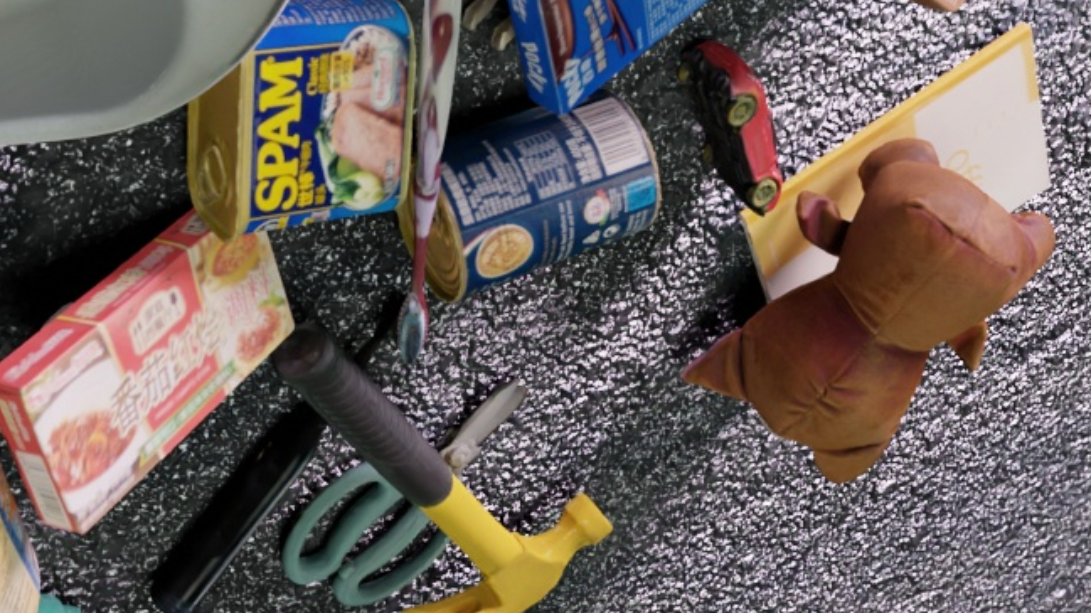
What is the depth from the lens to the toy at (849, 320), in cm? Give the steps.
Edge pixels: (958, 173), (783, 438)
Physical span across the view ≈ 18.2 cm
Span in the image = sqrt((958 - 783)^2 + (438 - 173)^2) = 318 px
Focal length ≈ 1540 px
Distance from the camera = focal length * physical span / span in the image = 1540 * 18.2 / 318 = 88.1 cm
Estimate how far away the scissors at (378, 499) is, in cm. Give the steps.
Edge pixels: (285, 577), (524, 392)
Physical span across the view ≈ 16.8 cm
Span in the image = sqrt((524 - 285)^2 + (577 - 392)^2) = 302 px
Distance from the camera = focal length * physical span / span in the image = 1540 * 16.8 / 302 = 85.7 cm
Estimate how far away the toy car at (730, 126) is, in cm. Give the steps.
Edge pixels: (707, 39), (763, 213)
Physical span across the view ≈ 9.6 cm
Span in the image = sqrt((763 - 707)^2 + (213 - 39)^2) = 183 px
Distance from the camera = focal length * physical span / span in the image = 1540 * 9.6 / 183 = 80.8 cm
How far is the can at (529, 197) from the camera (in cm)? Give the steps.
Edge pixels: (426, 252), (657, 165)
Physical span across the view ≈ 11.9 cm
Span in the image = sqrt((657 - 426)^2 + (252 - 165)^2) = 247 px
Distance from the camera = focal length * physical span / span in the image = 1540 * 11.9 / 247 = 74.2 cm
